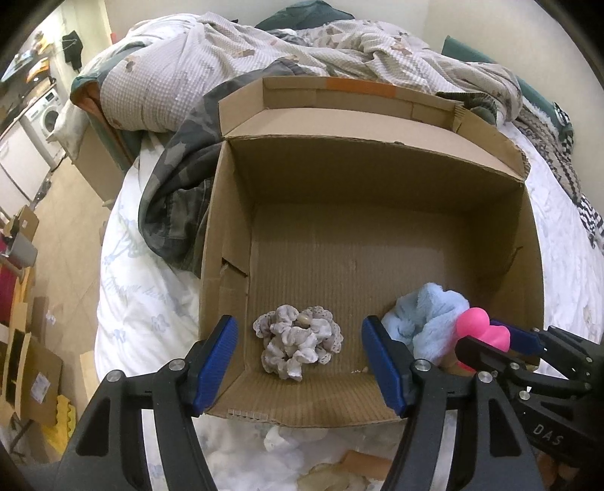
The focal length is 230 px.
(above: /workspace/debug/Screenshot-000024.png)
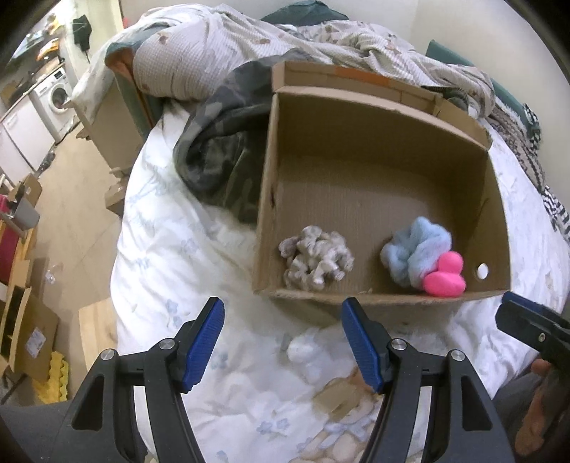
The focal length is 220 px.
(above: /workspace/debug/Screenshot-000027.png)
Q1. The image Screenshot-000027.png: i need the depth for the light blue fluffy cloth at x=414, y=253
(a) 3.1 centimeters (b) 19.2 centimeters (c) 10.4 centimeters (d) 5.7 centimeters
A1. b

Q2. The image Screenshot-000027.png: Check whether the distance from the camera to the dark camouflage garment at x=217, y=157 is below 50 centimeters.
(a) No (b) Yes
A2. b

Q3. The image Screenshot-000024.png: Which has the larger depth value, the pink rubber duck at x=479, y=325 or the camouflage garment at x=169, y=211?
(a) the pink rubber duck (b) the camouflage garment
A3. b

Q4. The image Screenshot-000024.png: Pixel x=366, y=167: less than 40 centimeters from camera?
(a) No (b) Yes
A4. b

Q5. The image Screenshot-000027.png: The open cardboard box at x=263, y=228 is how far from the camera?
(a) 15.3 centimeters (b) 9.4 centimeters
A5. a

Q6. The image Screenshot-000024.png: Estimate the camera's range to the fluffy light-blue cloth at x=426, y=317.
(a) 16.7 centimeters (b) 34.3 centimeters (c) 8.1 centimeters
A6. a

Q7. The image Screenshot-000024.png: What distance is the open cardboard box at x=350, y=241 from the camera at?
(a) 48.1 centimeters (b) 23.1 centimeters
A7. b

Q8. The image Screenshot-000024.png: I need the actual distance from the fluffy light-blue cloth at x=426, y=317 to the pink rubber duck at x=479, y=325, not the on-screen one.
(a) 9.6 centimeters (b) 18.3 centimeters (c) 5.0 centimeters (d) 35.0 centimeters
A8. c

